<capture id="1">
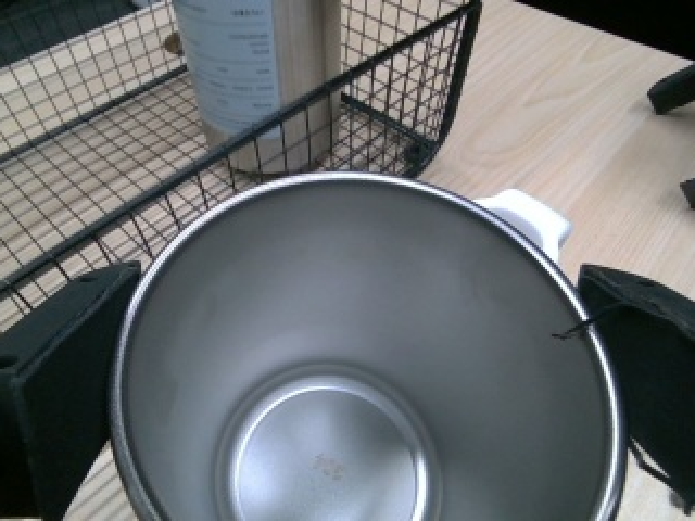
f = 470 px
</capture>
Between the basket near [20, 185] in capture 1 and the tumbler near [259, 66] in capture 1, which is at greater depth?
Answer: The basket
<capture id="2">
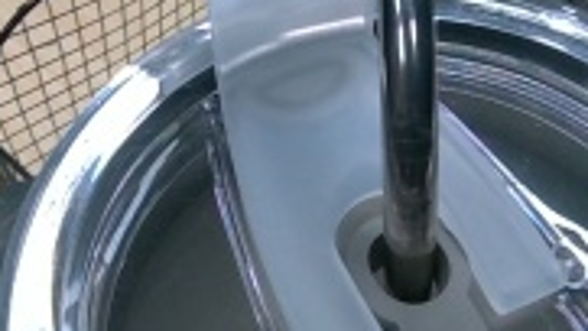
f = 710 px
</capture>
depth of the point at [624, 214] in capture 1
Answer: Approx. 29.1 cm
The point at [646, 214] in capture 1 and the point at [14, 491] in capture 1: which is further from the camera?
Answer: The point at [646, 214] in capture 1
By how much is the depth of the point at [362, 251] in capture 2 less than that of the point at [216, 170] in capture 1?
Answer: 22.9 cm
